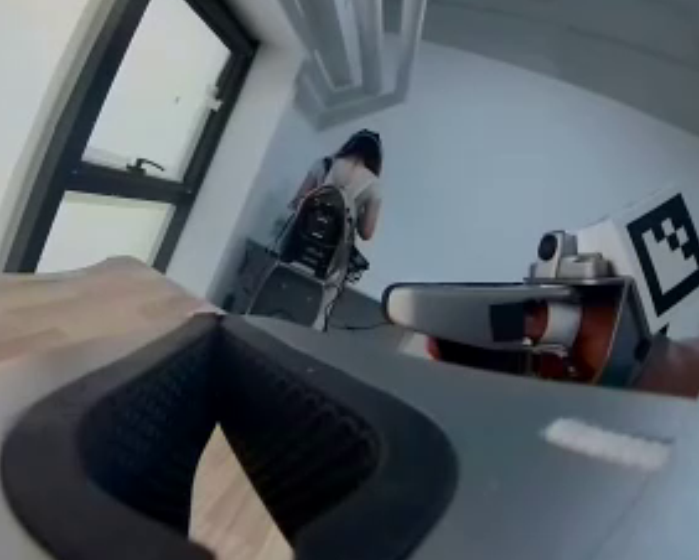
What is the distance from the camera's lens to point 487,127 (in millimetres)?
2525

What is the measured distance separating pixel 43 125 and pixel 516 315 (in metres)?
1.17

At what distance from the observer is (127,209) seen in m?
1.37

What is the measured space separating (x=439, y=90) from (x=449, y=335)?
2694mm

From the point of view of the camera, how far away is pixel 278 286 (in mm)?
1908

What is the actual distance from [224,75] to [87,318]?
4.618 feet

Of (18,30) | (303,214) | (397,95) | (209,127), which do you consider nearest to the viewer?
(18,30)

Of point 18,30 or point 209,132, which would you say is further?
point 209,132

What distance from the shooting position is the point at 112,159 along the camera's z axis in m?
1.12

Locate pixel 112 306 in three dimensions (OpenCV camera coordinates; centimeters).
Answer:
(-49.6, 8.8, 73.2)

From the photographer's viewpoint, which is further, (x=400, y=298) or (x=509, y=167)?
(x=509, y=167)

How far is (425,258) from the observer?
265.0 cm

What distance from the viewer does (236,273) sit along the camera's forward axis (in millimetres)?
2251

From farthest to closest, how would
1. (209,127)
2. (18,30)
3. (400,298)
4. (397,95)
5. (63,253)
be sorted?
1. (397,95)
2. (209,127)
3. (63,253)
4. (18,30)
5. (400,298)

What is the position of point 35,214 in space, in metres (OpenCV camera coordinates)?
(-0.875, -0.125, 0.821)

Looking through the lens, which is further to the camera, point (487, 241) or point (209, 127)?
point (487, 241)

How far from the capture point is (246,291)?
229.7 cm

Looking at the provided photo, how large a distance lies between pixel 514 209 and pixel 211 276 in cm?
198.2

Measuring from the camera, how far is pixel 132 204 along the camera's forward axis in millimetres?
1387

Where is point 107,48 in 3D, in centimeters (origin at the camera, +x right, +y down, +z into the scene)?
(-65.3, -62.4, 75.0)

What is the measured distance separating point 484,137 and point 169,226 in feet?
6.95

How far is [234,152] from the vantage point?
1.68 meters

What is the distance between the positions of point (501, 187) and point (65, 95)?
101.51 inches
